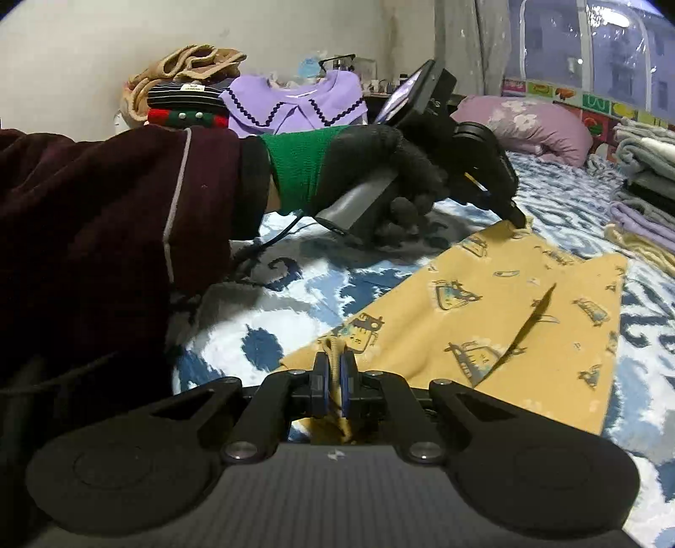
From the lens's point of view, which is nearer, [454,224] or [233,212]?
[233,212]

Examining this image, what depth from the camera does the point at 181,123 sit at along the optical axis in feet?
1.630

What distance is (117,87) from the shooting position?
106.4 cm

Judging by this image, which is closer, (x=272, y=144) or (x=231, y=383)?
(x=231, y=383)

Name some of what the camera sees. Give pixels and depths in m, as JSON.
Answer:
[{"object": "blue patterned bedspread", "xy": [295, 304], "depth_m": 0.211}, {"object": "yellow printed trousers", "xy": [498, 321], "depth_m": 0.171}]

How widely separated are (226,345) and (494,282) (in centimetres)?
18.5

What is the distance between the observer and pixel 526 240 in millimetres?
266

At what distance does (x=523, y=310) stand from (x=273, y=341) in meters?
0.156

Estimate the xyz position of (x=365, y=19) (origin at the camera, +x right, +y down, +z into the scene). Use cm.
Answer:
(22.0, -185.8, 160.7)

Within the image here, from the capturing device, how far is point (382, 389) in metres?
0.086

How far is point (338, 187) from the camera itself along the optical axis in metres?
0.225

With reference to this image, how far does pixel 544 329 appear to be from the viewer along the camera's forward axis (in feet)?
0.546

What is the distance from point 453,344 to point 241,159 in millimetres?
178

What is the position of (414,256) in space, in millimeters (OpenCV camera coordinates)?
(68, -25, 261)

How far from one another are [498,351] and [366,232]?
13.0cm

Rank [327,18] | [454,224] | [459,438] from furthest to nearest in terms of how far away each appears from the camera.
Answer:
[327,18] > [454,224] > [459,438]

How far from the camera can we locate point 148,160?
0.151 meters

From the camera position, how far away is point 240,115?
1.463ft
